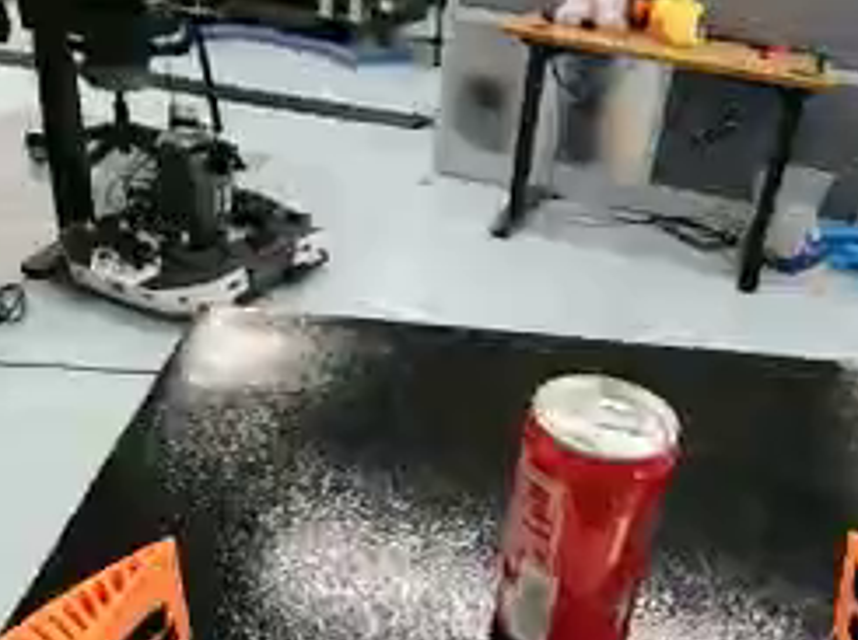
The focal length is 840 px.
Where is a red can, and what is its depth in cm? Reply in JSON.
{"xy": [597, 459], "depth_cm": 29.8}
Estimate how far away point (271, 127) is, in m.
3.809
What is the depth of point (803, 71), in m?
2.528
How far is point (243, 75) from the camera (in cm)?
456.1
